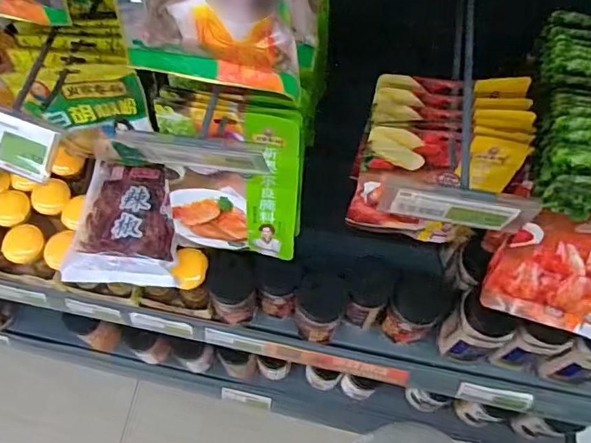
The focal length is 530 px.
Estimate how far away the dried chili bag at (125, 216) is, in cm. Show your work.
Edge pixels: (118, 163), (118, 283)
True span ~ 14.1 cm
Span in the image = 283 - 163 = 120 px
Depth = focal length * true span / span in the image = 530 * 14.1 / 120 = 62.3 cm
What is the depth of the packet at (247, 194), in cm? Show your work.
Edge pixels: (249, 110), (249, 251)
True span ~ 12.9 cm
Span in the image = 251 - 110 = 141 px
Depth = focal length * true span / span in the image = 530 * 12.9 / 141 = 48.5 cm
